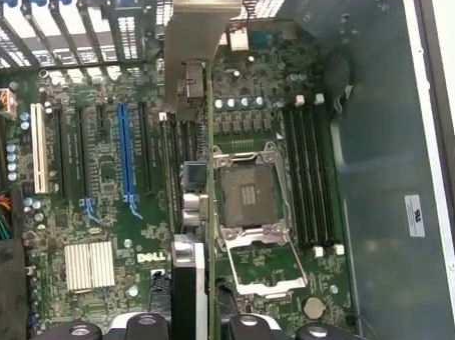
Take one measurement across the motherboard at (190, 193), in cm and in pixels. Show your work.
Actual span ≈ 30.7 cm
Edges: (24, 215), (335, 175)
Span in the image = √((335 − 24)² + (215 − 175)²) = 314 px
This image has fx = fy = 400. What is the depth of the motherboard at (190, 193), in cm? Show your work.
Distance = focal length × actual span / span in the image = 400 × 30.7 / 314 = 39.1 cm
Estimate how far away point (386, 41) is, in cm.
28.7
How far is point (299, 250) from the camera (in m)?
0.383
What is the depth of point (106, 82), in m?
0.394
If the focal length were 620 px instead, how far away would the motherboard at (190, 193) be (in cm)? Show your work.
Distance = focal length × actual span / span in the image = 620 × 30.7 / 314 = 60.6 cm
